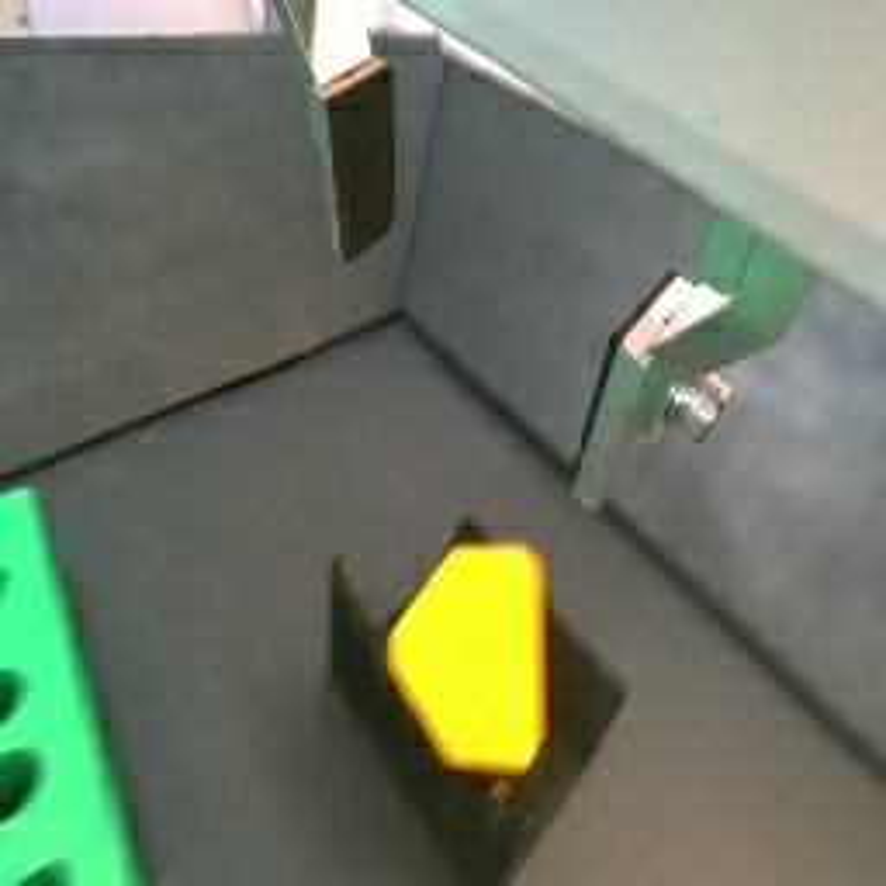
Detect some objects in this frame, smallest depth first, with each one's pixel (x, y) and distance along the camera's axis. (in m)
green block with holes: [60, 804]; 0.199 m
black plastic holder: [486, 825]; 0.213 m
yellow hexagonal block: [468, 659]; 0.213 m

